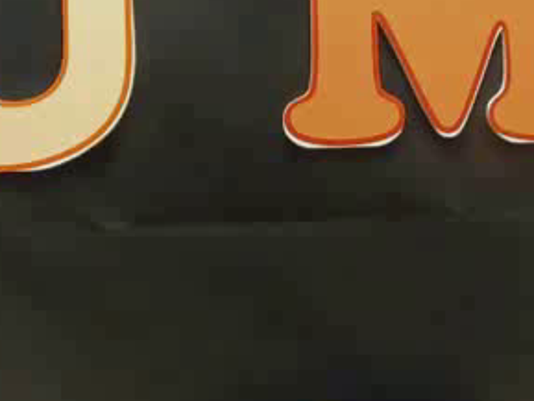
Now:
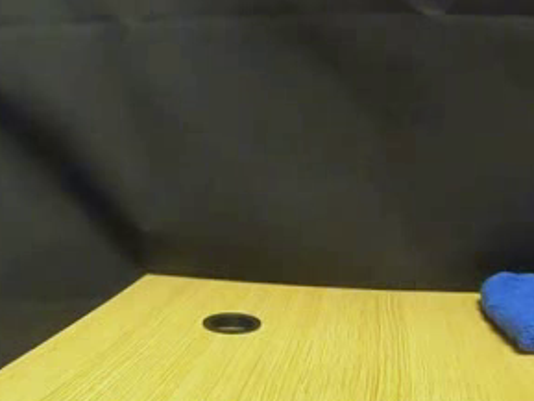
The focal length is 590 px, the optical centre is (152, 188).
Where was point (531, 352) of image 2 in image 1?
out of view
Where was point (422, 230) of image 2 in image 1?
out of view
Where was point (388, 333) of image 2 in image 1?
out of view
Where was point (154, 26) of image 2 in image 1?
out of view
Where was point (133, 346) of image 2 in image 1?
out of view
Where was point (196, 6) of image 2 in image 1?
out of view
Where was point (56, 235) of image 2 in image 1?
out of view
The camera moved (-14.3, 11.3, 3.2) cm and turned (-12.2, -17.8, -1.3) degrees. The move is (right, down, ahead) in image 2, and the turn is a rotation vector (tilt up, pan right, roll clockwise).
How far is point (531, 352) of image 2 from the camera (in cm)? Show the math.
Same point in image 1: out of view, so can't triangulate
Estimated depth ≈ 42.5 cm
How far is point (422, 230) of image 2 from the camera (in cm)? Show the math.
Same point in image 1: out of view, so can't triangulate
Estimated depth ≈ 58.0 cm
